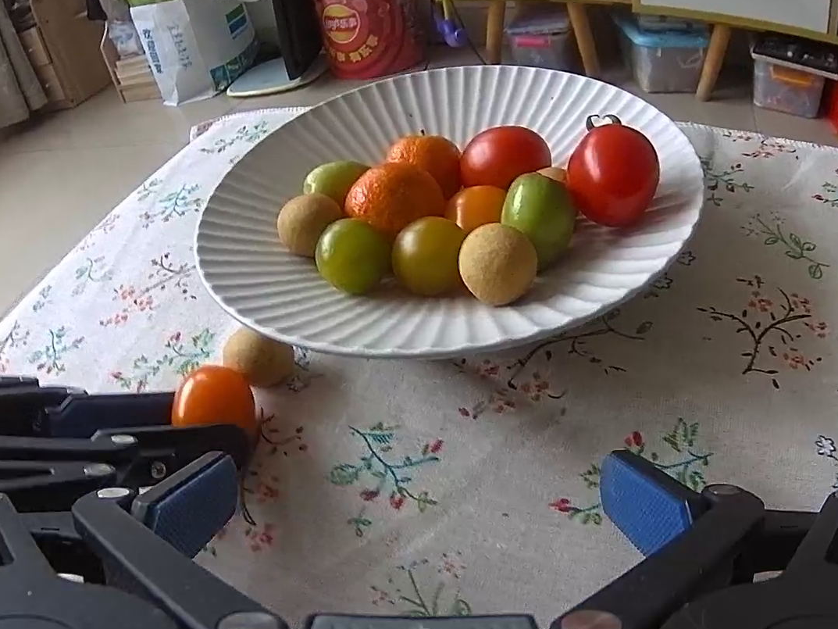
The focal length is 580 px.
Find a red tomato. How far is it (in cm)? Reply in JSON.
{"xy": [499, 155], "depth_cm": 23.2}
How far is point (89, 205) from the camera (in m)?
1.119
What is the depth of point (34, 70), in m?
1.643
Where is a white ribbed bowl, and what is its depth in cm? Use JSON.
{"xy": [269, 289], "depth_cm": 20.7}
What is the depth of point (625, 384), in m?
0.188
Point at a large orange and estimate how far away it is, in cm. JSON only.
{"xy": [433, 155], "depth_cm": 24.5}
